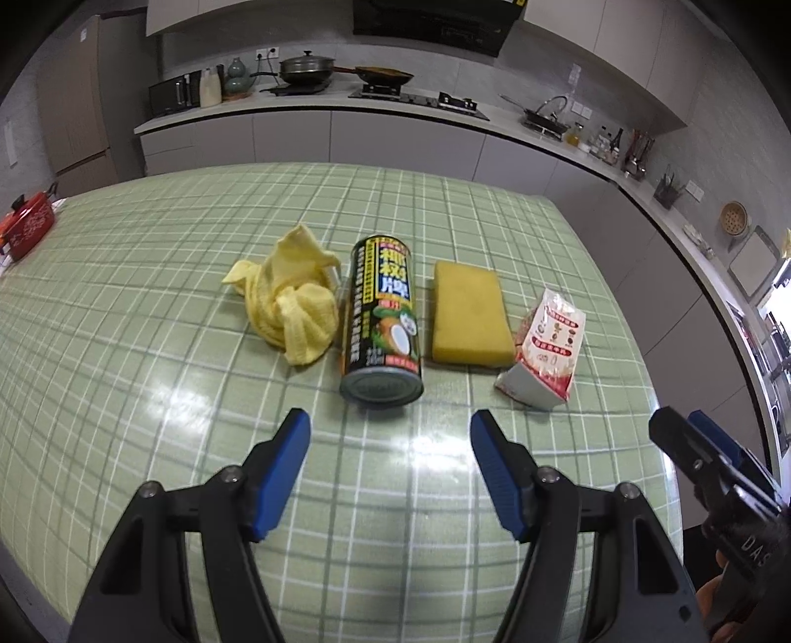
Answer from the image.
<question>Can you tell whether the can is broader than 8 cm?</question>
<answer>no</answer>
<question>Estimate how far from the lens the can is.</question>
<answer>18.2 cm</answer>
